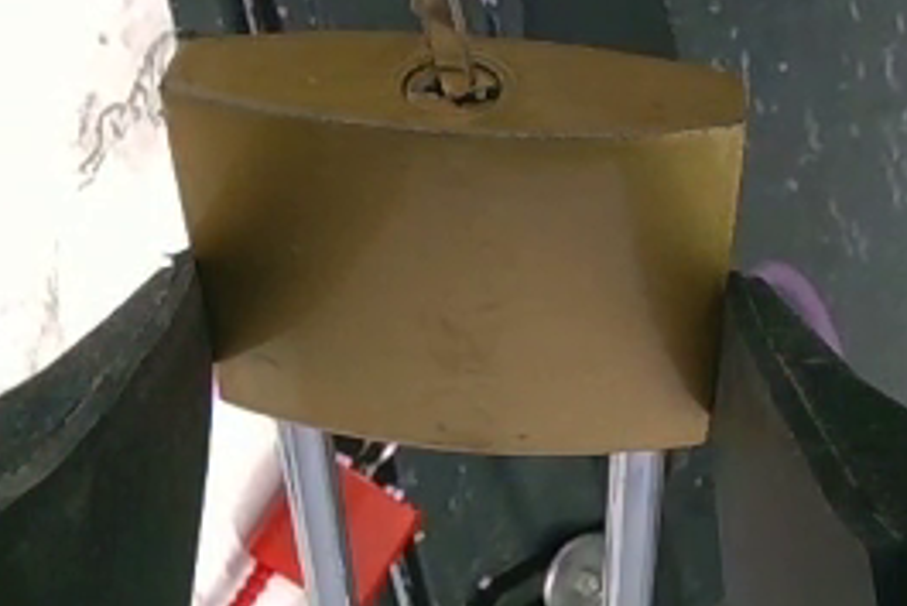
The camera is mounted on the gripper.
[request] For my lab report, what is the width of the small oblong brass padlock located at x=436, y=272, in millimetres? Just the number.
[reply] 55
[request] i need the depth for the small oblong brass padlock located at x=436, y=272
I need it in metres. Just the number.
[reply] 0.133
